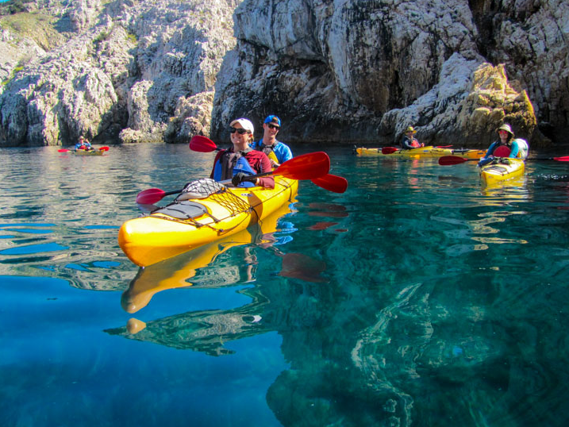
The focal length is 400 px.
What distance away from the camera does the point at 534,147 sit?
16959 millimetres

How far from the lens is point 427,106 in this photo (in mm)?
19058

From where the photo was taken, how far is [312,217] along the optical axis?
5395mm

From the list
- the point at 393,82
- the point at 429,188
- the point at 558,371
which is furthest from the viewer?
the point at 393,82

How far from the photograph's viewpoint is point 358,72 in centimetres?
2332

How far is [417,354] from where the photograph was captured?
6.73 feet

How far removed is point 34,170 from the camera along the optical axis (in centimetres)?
1271

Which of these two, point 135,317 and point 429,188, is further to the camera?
point 429,188

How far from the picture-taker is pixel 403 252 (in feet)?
12.2

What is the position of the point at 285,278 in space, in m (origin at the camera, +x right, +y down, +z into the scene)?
(0.01, 0.50, 3.10)

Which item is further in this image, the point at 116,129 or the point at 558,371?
the point at 116,129

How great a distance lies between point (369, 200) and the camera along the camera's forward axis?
651 centimetres

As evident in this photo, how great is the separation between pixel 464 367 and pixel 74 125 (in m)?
50.1

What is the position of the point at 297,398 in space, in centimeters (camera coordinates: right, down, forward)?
(6, 80, 174)

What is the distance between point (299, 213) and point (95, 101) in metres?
47.4

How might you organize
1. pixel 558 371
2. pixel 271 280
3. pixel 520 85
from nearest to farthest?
pixel 558 371, pixel 271 280, pixel 520 85

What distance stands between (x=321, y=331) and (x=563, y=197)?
18.6ft

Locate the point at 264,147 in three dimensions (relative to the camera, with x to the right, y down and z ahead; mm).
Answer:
(-320, -1069, 6496)

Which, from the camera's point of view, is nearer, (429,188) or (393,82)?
(429,188)

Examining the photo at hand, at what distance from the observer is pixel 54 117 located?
146 feet

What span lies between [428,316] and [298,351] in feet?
2.89

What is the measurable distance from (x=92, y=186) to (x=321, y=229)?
5.84 meters

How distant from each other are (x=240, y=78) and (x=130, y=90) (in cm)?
1928
